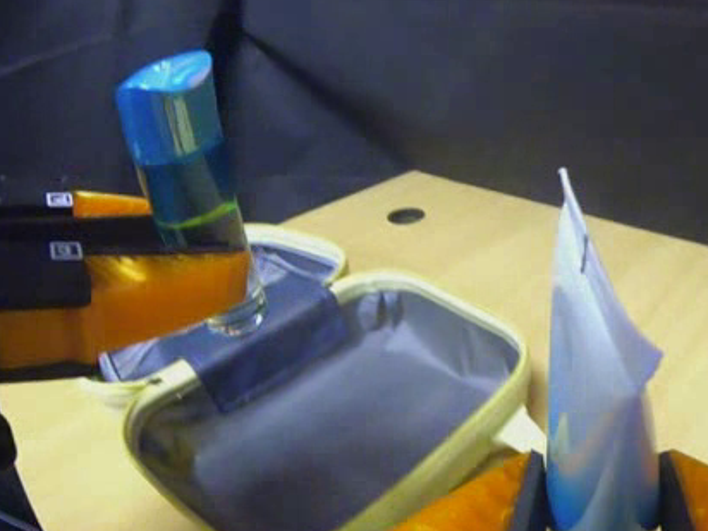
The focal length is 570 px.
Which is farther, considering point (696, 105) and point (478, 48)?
point (478, 48)

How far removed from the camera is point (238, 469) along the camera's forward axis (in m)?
0.392

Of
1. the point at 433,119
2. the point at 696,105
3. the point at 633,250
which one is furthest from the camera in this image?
the point at 433,119

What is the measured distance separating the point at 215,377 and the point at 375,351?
0.146 meters

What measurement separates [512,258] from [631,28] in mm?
307

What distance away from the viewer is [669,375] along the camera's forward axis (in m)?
0.380

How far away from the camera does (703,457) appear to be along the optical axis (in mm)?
302

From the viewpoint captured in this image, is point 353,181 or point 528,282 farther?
point 353,181

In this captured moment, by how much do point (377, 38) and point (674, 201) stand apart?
485mm

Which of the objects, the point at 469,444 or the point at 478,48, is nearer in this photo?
the point at 469,444

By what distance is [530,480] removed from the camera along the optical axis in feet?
0.408

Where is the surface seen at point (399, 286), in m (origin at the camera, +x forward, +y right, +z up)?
(0.472, 0.039, -0.020)

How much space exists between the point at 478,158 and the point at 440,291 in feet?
1.081

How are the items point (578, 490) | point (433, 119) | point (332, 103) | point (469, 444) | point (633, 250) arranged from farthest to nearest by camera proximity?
point (332, 103)
point (433, 119)
point (633, 250)
point (469, 444)
point (578, 490)

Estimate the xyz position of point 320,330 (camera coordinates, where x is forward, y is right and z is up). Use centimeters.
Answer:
(47.2, -3.1, -6.2)

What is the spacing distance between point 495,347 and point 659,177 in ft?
0.964

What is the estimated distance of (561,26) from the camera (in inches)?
19.25

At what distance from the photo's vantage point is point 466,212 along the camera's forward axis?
2.344 feet

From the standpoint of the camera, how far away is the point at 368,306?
1.602ft

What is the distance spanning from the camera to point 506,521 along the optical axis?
10.7 cm

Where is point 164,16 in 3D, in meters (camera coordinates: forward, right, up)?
(0.933, -0.422, 0.501)

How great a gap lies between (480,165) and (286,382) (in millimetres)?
429

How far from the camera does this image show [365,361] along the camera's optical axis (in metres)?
0.474
